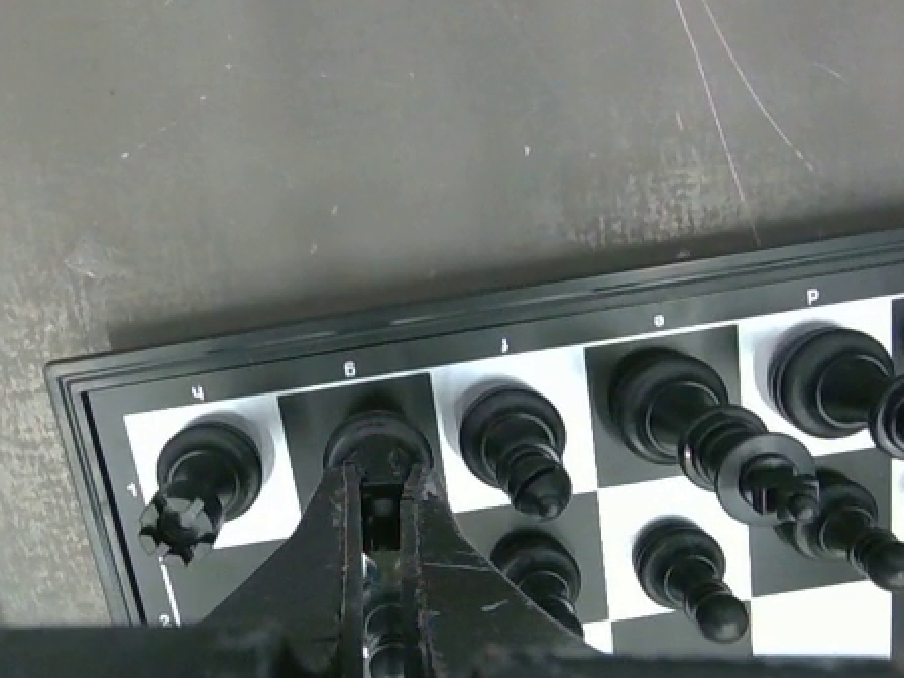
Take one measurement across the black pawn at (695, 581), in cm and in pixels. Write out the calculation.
Real span ≈ 1.8 cm
Endpoints: (654, 602), (724, 567)
Apparent span = √((724 - 654)² + (602 - 567)²) = 78 px
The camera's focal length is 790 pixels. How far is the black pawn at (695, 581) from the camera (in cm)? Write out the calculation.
Depth = focal length · real span / apparent span = 790 · 1.8 / 78 = 18.2 cm
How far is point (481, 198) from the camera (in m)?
0.191
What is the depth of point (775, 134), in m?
0.189
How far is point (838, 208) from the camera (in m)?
0.193
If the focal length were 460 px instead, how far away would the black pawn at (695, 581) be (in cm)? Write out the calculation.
Depth = focal length · real span / apparent span = 460 · 1.8 / 78 = 10.6 cm
